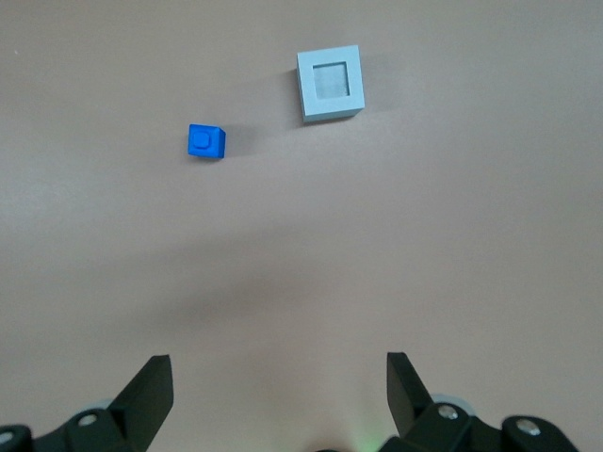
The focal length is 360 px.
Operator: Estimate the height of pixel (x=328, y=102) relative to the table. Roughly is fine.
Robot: Pixel (x=328, y=102) is 8 centimetres above the table.
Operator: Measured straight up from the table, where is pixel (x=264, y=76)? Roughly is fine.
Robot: Relative to the table, the height of pixel (x=264, y=76) is 0 centimetres.
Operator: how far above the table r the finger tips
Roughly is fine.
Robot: The fingertips are 49 centimetres off the table.
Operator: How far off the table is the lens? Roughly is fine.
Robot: The lens's height over the table is 63 centimetres.
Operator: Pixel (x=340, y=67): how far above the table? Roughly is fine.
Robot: Pixel (x=340, y=67) is 7 centimetres above the table.
